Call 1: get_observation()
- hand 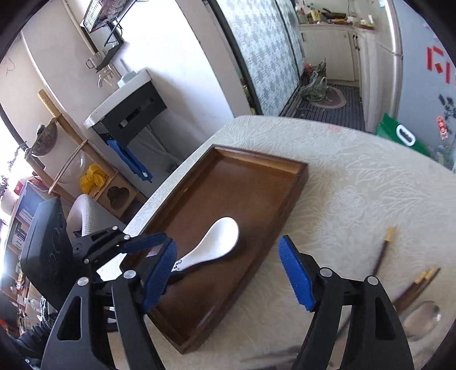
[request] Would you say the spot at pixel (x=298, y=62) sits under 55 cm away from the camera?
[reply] nope
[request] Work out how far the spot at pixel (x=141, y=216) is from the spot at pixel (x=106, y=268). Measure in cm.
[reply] Roughly 14.5 cm.
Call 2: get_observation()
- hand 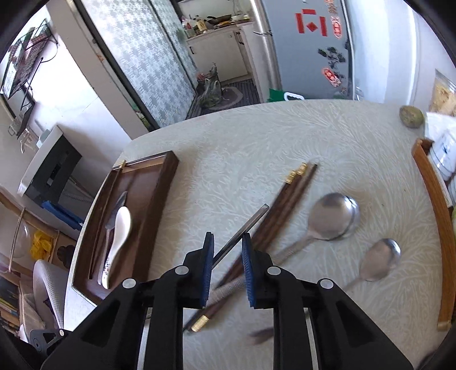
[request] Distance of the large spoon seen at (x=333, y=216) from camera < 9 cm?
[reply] nope
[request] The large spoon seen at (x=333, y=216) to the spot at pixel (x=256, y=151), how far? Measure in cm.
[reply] Roughly 15.3 cm in a straight line.
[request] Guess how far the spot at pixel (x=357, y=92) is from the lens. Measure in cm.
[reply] I'd estimate 59.1 cm.
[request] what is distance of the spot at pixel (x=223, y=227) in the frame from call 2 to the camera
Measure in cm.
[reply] The spot at pixel (x=223, y=227) in the frame from call 2 sits about 20.9 cm away.
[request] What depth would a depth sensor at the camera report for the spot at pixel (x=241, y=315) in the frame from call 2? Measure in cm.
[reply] The spot at pixel (x=241, y=315) in the frame from call 2 sits about 14.6 cm away.
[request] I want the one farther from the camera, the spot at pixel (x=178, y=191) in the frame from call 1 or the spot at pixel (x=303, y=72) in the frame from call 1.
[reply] The spot at pixel (x=303, y=72) in the frame from call 1, I'd say.
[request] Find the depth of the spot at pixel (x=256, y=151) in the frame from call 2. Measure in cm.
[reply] The depth is 26.3 cm.
